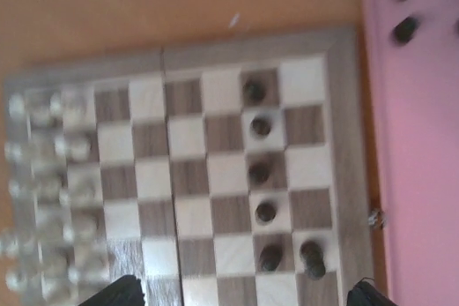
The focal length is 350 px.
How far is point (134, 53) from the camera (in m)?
0.269
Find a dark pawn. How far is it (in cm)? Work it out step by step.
Location: (272, 255)
Endpoints: (270, 245), (270, 271)
Apparent span = 271 - 245 = 26 px
Real span: about 1.9 cm
Depth = focal length * real span / apparent span = 350 * 1.9 / 26 = 25.6 cm
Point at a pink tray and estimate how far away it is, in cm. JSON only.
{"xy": [448, 90], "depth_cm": 25.9}
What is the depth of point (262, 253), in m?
0.257
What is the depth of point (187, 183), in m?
0.265
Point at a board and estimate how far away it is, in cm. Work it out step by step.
Location: (165, 213)
Endpoints: (18, 231), (367, 205)
Apparent span = sqrt((367 - 18)^2 + (231 - 205)^2) = 350 px
Real span: about 28.6 cm
Depth = focal length * real span / apparent span = 350 * 28.6 / 350 = 28.6 cm
